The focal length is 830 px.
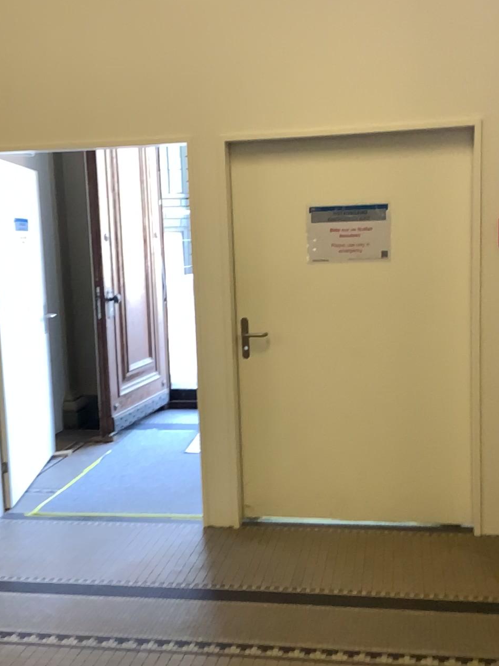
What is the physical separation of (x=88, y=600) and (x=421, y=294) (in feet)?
7.00

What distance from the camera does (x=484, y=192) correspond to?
12.9 ft

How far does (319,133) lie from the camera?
13.3ft

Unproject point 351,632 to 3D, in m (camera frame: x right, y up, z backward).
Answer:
(0.39, -1.14, -3.18)

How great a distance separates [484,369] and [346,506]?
103 centimetres

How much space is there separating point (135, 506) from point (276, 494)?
0.88m

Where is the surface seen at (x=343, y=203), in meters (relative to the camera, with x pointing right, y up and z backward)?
(0.47, 0.65, -4.18)

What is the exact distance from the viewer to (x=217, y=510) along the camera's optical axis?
14.4 ft

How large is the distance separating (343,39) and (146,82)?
99cm

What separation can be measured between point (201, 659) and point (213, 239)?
80.3 inches

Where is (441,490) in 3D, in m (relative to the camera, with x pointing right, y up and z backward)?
(0.99, -0.81, -4.27)

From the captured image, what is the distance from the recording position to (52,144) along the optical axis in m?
4.31

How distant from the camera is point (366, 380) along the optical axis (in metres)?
4.27

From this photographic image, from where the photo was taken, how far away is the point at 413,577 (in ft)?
12.0

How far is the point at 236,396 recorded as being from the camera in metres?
4.39

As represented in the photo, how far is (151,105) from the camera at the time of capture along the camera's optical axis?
165 inches

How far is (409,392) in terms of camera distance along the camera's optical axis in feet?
13.9
